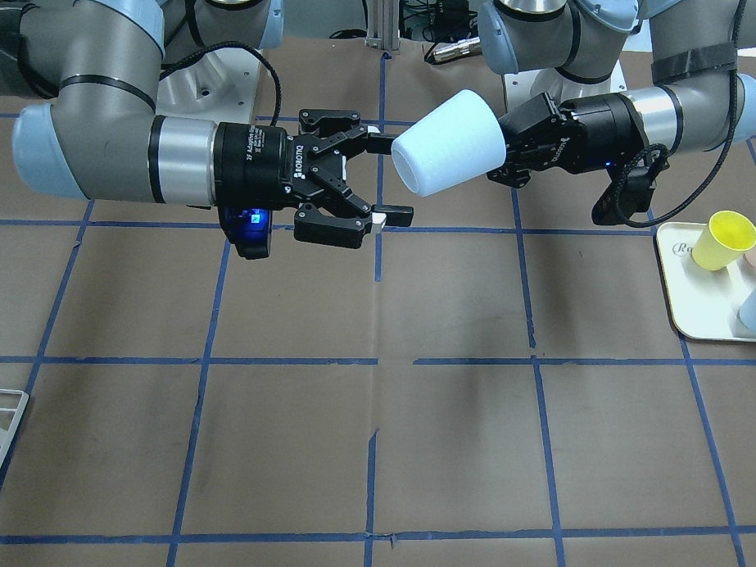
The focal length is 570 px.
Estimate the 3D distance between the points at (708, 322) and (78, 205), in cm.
105.6
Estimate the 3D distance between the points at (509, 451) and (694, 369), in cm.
32.0
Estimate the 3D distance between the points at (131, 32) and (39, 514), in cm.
60.9
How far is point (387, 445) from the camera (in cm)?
79.1
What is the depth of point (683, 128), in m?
0.570
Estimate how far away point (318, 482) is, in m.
0.765
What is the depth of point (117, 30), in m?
0.484
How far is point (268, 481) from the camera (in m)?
0.762
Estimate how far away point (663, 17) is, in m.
0.578
